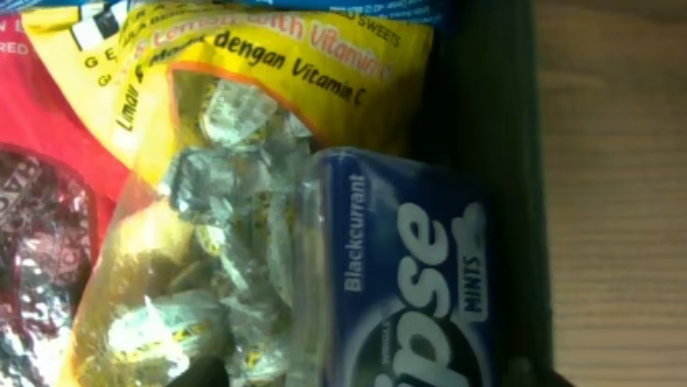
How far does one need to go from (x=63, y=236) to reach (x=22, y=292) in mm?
16

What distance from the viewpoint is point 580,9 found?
6.47 inches

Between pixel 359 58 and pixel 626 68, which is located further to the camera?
pixel 626 68

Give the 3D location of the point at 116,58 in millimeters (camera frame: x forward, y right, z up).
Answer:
(128, -53, 32)

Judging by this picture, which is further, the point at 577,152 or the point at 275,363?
the point at 577,152

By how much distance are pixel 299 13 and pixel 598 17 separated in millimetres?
100

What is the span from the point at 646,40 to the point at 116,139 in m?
0.157

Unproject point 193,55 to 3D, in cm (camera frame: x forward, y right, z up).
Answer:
(12.1, -3.3, 3.1)

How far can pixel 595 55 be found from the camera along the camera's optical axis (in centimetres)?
16.4

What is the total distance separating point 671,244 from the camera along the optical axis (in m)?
0.164

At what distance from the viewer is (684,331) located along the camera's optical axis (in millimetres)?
164

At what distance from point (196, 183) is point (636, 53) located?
0.139m

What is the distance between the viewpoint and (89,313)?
0.390 ft

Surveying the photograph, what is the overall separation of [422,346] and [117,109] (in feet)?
0.290

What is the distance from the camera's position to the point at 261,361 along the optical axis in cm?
11.1

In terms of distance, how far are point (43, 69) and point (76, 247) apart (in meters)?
0.045

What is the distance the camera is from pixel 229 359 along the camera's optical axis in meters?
0.112

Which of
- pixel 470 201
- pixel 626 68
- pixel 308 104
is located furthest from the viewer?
pixel 626 68

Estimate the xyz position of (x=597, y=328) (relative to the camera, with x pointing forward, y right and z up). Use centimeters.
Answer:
(16.5, 8.0, -4.3)

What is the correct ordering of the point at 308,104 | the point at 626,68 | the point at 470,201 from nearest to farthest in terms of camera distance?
the point at 470,201
the point at 308,104
the point at 626,68

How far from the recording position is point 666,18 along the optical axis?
6.43 inches

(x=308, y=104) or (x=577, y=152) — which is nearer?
(x=308, y=104)

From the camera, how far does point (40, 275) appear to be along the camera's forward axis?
0.129 meters
